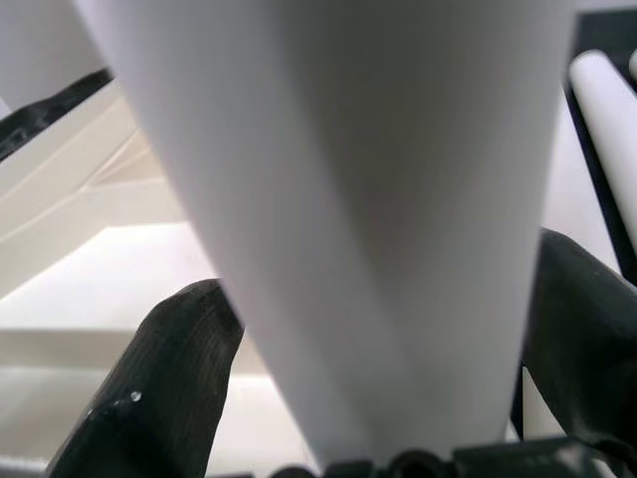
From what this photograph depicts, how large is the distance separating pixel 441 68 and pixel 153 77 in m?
0.04

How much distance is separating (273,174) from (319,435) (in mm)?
45

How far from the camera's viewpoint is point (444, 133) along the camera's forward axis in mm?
70

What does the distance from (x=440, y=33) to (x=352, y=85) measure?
0.63 inches

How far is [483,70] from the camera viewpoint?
0.234 ft

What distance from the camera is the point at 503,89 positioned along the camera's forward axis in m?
0.09

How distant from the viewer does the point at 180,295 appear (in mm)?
83

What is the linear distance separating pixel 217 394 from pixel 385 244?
43mm

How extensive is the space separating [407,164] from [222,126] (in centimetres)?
3.3

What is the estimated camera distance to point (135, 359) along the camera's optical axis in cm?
6.5

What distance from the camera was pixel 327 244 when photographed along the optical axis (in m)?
0.07

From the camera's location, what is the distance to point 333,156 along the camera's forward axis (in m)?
0.07

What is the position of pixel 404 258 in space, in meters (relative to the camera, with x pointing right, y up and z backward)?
(0.016, -0.005, -0.075)

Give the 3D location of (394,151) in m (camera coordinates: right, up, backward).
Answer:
(0.013, 0.014, -0.068)

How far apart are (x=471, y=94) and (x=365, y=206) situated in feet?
0.09

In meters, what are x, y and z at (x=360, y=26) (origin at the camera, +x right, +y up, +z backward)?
(0.006, 0.031, -0.061)

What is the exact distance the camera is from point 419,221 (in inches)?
2.89

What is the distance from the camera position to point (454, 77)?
0.219 ft
